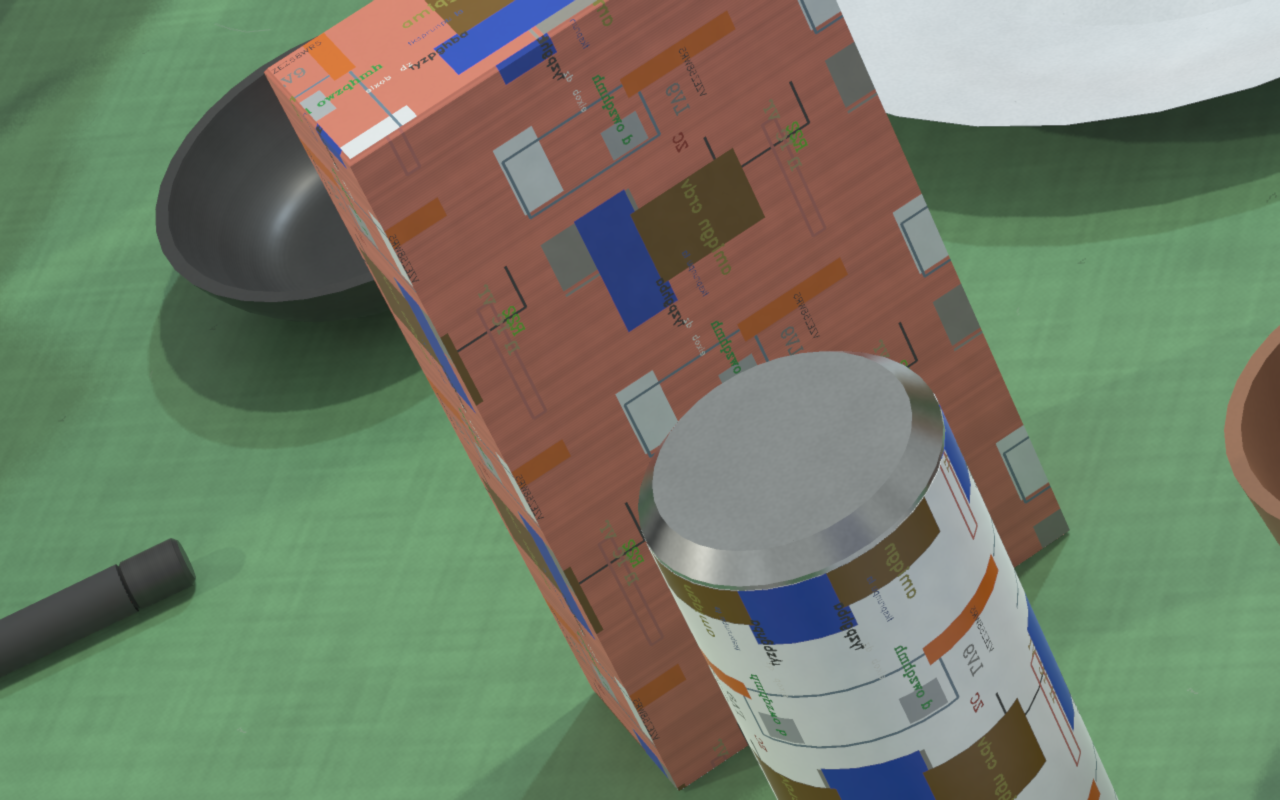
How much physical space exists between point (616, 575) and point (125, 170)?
27.8cm

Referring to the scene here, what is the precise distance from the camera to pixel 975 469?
1074 mm

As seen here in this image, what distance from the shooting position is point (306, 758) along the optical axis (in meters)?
1.125

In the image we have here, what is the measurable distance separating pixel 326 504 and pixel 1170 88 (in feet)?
0.634

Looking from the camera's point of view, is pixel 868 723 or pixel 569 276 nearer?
pixel 868 723

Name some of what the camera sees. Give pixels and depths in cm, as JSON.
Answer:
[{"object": "box", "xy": [637, 274], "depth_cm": 101.6}]

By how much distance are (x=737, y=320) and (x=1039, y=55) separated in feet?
0.578

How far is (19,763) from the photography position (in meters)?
1.155

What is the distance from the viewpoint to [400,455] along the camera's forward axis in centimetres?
118.1

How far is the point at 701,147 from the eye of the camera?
100.8 centimetres

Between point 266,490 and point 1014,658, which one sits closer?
point 1014,658

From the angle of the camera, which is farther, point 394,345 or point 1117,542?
point 394,345

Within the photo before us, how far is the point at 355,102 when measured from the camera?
0.988 meters

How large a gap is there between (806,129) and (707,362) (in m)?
0.048

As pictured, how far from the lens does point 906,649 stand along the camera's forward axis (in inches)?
36.59

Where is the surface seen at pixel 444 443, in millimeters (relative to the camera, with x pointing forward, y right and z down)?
(1179, -40, 9)

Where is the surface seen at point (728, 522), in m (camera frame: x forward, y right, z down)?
(0.924, 0.014, 0.020)

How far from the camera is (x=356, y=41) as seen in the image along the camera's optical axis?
3.282 feet
